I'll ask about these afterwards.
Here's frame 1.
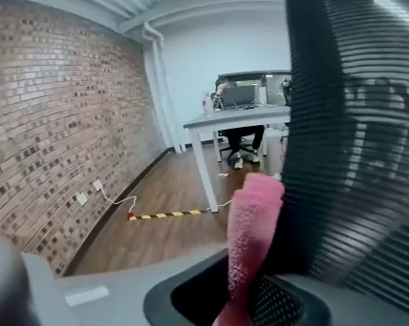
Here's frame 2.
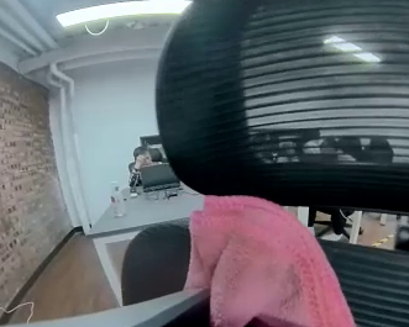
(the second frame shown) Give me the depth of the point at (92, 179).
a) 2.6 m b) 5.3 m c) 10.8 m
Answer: a
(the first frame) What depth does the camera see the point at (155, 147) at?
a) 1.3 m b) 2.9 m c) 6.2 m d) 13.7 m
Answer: b
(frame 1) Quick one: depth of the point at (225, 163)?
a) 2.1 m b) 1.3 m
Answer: a
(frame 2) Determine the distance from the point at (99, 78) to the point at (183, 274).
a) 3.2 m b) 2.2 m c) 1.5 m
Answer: a
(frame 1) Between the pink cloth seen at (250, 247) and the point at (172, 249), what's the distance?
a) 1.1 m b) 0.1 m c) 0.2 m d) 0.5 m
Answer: a
